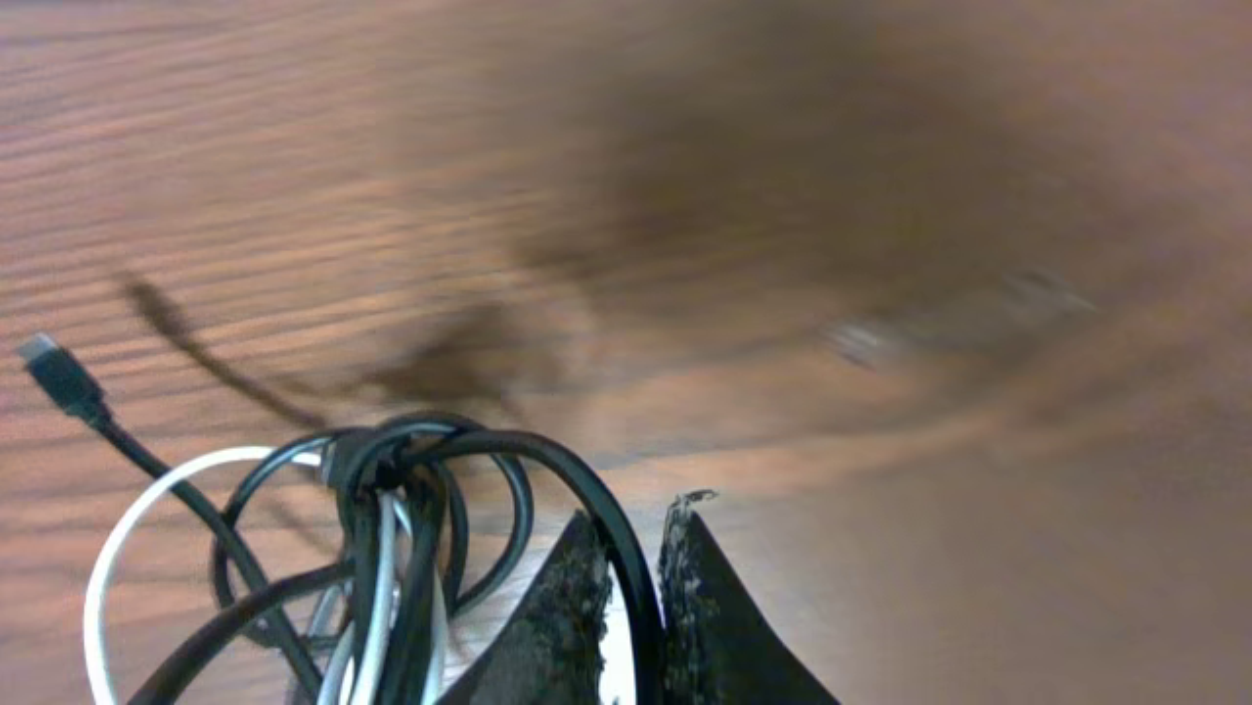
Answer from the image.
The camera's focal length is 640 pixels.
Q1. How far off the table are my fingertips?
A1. 110 mm

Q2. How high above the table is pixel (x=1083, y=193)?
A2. 0 mm

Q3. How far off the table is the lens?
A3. 206 mm

